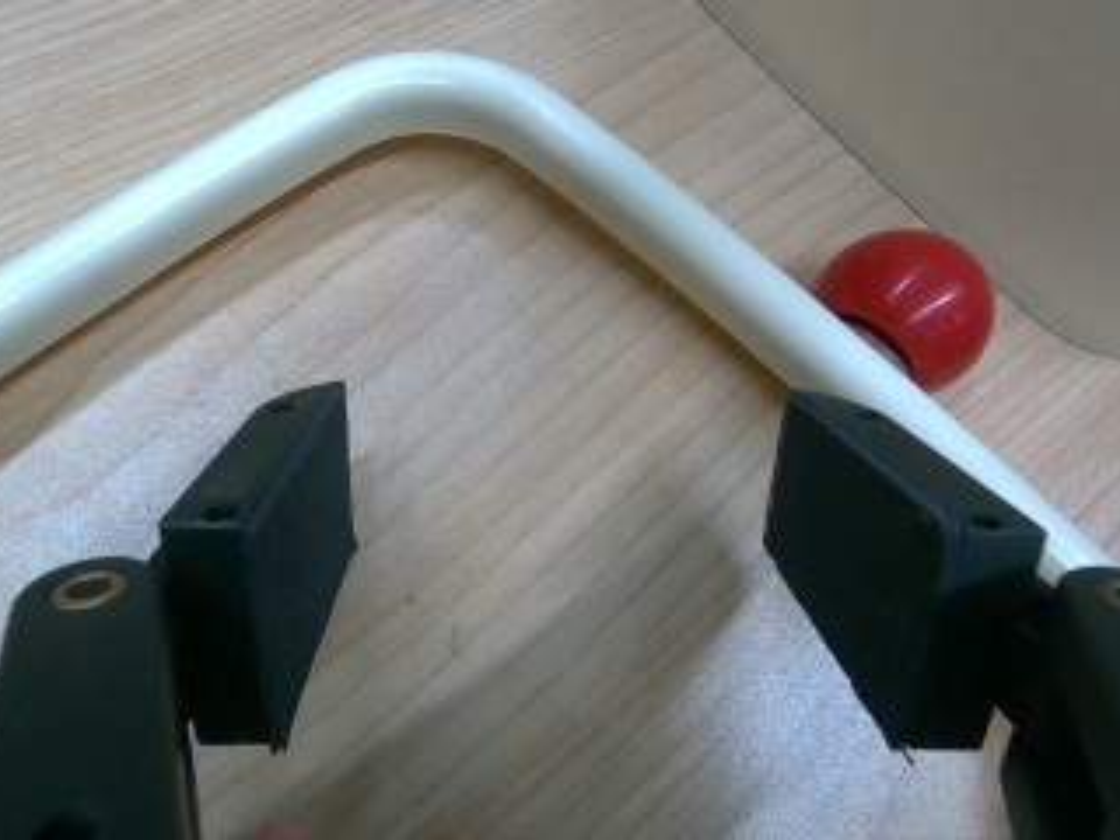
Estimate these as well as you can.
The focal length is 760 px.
> How much jaw opening does the small red ball require?
A: 0.051 m
B: 0.023 m
B
